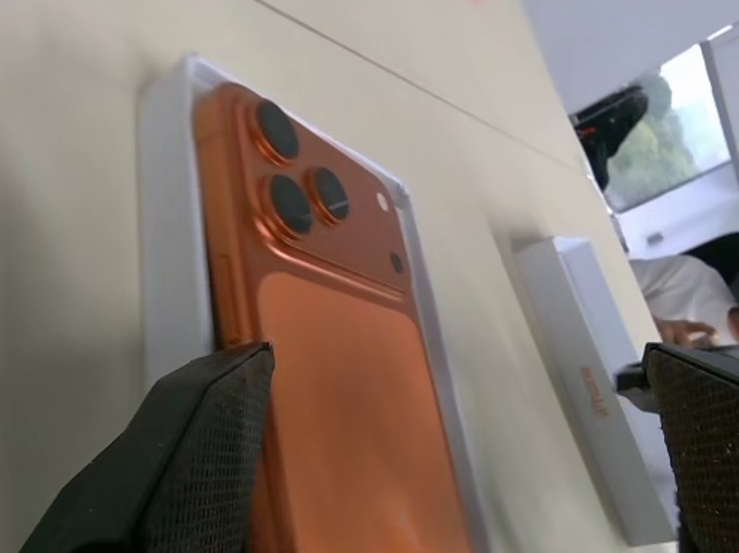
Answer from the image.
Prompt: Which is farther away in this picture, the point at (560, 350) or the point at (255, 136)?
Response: point at (560, 350)

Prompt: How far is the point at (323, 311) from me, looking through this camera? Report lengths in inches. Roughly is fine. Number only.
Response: 6

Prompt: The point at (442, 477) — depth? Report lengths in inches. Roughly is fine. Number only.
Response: 6

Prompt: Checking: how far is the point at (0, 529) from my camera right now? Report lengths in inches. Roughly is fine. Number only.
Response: 3

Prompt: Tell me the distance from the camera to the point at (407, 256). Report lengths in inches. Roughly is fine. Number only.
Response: 8

